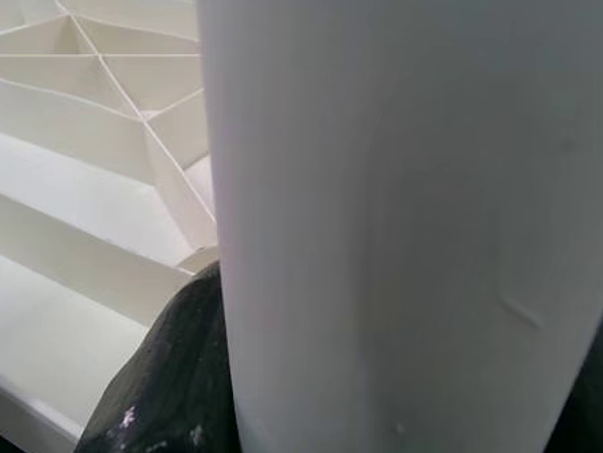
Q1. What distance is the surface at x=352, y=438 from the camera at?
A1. From the lens, the surface at x=352, y=438 is about 0.053 m away.

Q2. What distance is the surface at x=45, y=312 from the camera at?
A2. From the lens, the surface at x=45, y=312 is about 0.178 m away.

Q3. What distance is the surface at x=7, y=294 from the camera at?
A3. From the lens, the surface at x=7, y=294 is about 0.185 m away.

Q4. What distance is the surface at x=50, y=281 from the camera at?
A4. From the lens, the surface at x=50, y=281 is about 0.191 m away.

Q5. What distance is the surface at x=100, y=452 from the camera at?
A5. From the lens, the surface at x=100, y=452 is about 0.056 m away.

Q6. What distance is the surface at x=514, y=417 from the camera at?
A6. From the lens, the surface at x=514, y=417 is about 0.053 m away.

